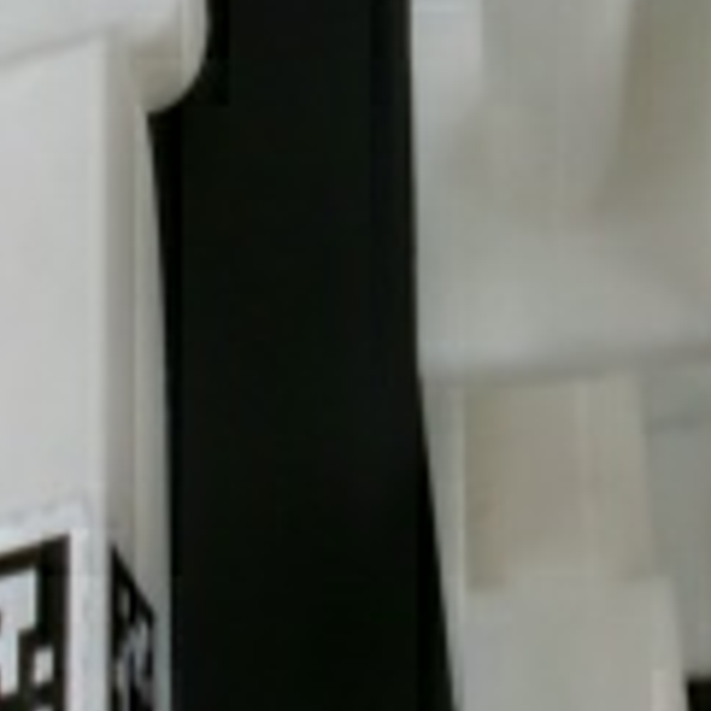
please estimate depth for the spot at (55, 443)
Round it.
15 cm
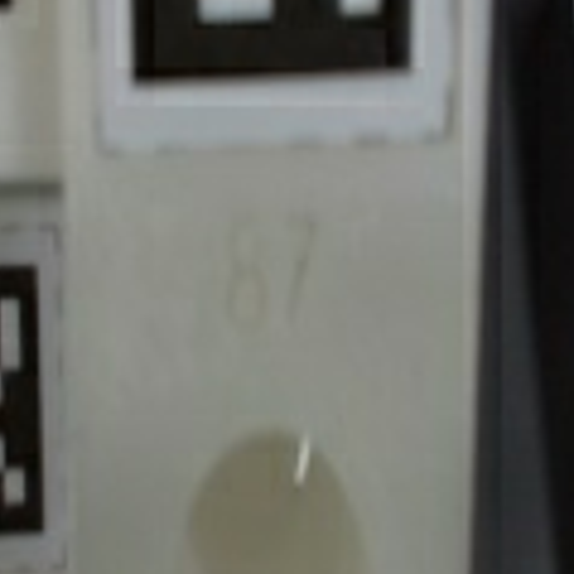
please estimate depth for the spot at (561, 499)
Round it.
21 cm
